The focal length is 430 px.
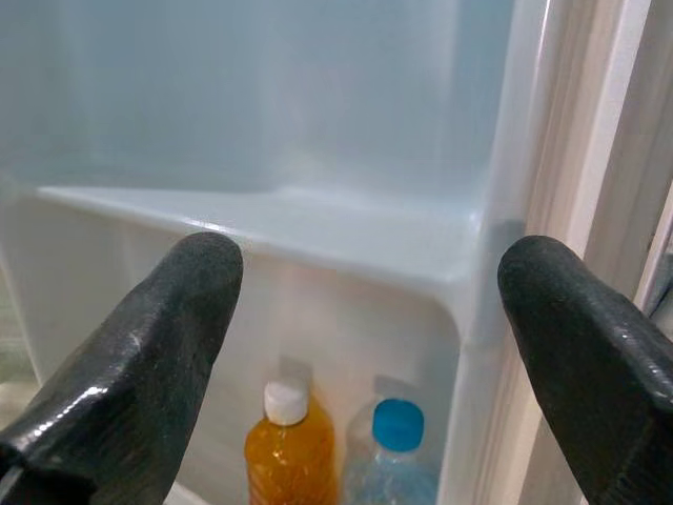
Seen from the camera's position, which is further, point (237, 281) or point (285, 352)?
point (285, 352)

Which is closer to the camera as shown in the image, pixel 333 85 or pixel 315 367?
pixel 333 85

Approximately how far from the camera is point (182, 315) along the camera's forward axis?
6.9 centimetres

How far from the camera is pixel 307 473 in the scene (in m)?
0.266

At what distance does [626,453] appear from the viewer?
6.1 cm

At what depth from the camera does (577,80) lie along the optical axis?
5.11 inches

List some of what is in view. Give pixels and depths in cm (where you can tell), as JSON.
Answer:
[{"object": "water bottle", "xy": [390, 452]}, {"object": "juice bottle", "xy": [288, 448], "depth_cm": 26.2}]

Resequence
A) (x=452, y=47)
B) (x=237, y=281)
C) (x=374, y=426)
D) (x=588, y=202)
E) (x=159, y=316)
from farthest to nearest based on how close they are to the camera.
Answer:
(x=374, y=426) → (x=452, y=47) → (x=588, y=202) → (x=237, y=281) → (x=159, y=316)

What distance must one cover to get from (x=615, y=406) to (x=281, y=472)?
0.245 metres

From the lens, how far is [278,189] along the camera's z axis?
237mm

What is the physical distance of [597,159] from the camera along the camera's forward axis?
0.433 feet

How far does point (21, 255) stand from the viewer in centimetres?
29.2

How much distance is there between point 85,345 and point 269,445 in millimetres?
230

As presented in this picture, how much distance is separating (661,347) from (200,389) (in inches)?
3.00

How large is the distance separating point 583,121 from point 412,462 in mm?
199

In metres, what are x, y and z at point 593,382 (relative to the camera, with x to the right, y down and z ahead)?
(0.041, 0.021, 0.068)

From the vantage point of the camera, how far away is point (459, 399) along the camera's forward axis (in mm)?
166

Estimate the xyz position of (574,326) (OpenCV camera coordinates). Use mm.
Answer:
(41, 13, 73)
